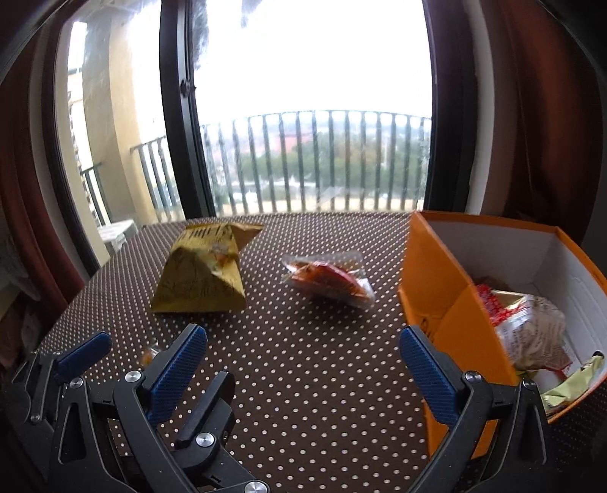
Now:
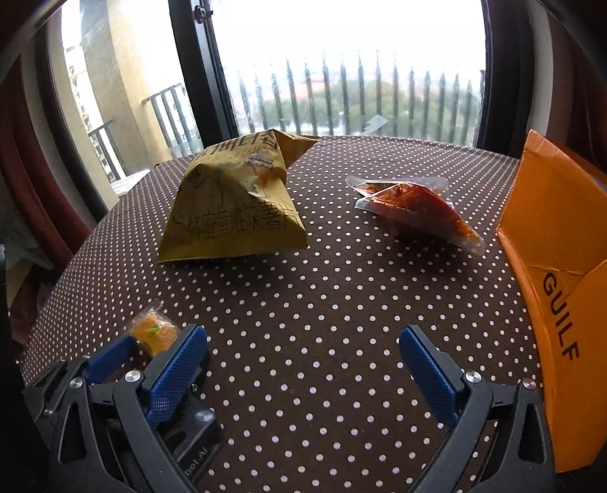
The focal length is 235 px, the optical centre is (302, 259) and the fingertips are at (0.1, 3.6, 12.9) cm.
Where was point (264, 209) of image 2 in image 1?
[221, 283]
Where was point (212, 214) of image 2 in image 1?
[189, 282]
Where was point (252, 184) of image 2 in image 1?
[214, 266]
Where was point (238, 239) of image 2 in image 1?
[205, 301]
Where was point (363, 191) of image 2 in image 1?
[292, 267]
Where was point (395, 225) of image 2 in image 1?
[307, 292]
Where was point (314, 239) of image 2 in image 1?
[255, 302]
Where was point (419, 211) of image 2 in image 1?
[322, 283]
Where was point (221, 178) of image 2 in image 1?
[195, 259]
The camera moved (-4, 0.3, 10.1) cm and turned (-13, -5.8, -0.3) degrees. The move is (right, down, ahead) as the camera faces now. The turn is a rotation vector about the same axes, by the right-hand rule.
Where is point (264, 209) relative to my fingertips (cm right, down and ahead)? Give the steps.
In image 1: (221, 283)
Lens distortion: too large to triangulate
Depth ≈ 16.7 cm
Right of the camera = (x − centre x) × depth / focal length = (264 − 302) × 16.7 / 235 = -2.7 cm
Down from the camera = (y − centre y) × depth / focal length = (209 − 259) × 16.7 / 235 = -3.6 cm
Offset = (right, down, depth) − fingertips = (-2.7, -3.6, 16.7) − (0.1, 3.6, 12.9) = (-2.8, -7.2, 3.8) cm
Between the fingers? no
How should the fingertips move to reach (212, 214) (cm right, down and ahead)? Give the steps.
In image 1: (189, 282)
Lens distortion: too large to triangulate
Depth ≈ 18.8 cm
Right of the camera ≈ -7.6 cm
Down from the camera ≈ -3.9 cm
Offset = (right, down, depth) − fingertips = (-7.6, -3.9, 18.8) − (0.1, 3.6, 12.9) = (-7.7, -7.5, 5.9) cm
Between the fingers? no
